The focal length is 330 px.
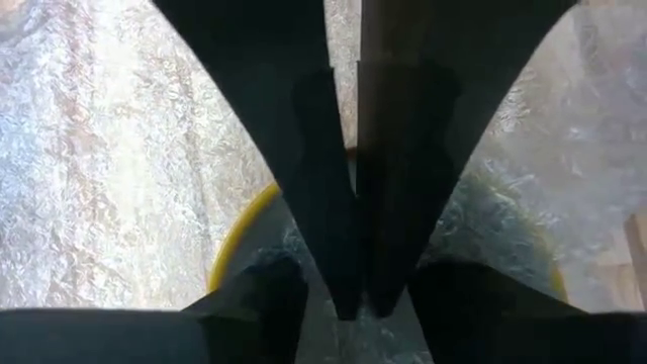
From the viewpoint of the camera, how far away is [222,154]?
0.197 m

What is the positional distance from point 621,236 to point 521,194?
5.6 cm

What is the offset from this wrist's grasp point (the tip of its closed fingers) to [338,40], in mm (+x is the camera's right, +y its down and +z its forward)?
(-2, -103, 84)

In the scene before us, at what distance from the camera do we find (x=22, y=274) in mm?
202

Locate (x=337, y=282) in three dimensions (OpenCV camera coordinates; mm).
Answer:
(3, 22, 72)

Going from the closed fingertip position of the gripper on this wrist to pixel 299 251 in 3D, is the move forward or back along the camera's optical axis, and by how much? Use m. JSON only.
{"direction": "back", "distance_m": 0.023}

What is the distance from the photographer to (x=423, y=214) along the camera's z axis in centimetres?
6.0

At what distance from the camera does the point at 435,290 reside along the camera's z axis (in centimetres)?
8.2

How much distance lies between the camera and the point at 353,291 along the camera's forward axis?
0.074 m

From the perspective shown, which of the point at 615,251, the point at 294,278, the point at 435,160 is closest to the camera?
the point at 435,160

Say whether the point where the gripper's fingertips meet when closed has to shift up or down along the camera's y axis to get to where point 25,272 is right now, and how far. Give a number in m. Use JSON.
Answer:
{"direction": "down", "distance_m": 0.037}

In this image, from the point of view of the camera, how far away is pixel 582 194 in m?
0.179

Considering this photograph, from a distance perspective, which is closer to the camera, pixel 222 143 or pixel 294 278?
pixel 294 278

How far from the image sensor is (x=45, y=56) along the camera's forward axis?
20.9 cm

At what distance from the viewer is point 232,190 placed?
0.642 feet

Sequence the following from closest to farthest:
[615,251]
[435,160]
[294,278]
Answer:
[435,160]
[294,278]
[615,251]

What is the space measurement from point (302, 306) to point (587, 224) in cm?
17.5

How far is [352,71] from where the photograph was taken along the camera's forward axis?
0.627ft

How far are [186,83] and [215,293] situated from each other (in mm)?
173

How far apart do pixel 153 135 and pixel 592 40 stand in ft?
0.861

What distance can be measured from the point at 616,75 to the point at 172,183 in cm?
26.2

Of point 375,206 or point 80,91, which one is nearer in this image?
point 375,206

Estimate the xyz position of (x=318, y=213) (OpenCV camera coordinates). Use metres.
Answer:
(-0.001, 0.006, 0.063)

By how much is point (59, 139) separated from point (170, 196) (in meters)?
0.083

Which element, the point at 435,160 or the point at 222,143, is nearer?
the point at 435,160

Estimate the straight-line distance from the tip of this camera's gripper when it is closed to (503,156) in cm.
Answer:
12.2

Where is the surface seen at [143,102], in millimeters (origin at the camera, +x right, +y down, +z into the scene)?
(-112, -50, 202)
